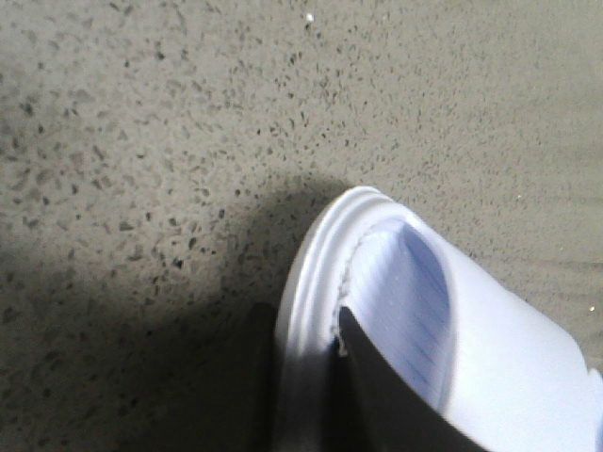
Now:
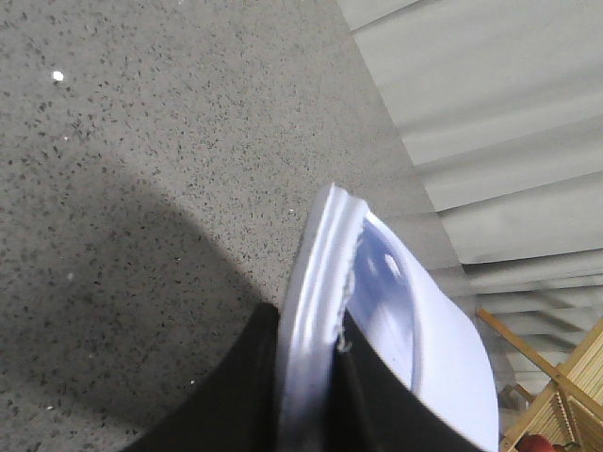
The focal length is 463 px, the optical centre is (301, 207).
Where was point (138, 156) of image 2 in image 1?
[379, 126]
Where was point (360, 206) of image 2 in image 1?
moved
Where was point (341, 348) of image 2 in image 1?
on the gripper
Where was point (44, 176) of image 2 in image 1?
[291, 150]
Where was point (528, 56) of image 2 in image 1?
out of view
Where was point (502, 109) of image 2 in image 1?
out of view
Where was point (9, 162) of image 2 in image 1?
[259, 132]
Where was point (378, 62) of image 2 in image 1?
out of view
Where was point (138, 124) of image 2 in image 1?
[382, 84]
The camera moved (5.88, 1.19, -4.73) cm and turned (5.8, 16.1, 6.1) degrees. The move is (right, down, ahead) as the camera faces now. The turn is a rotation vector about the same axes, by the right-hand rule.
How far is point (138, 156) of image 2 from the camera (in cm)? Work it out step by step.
Match in image 1: (379, 126)
Lens distortion: small
With the camera's turn undone = (379, 126) rotated by (-5.8, -16.1, -6.1) degrees = (242, 173)
Parallax in x = 242 - 138 = 104 px
Pixels from centre = 242 - 301 = -59 px
Depth = (focal length · move right - pixels from centre · move ahead) / parallax = (463 · 5.88 - (-59) · (-4.73)) / 104 = (2722.44 - 279.07) / 104 = 2443.37 / 104 = 23.5 cm
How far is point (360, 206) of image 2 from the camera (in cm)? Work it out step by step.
Match in image 1: it moved, so can't triangulate
Depth by eye ≈ 12.8 cm
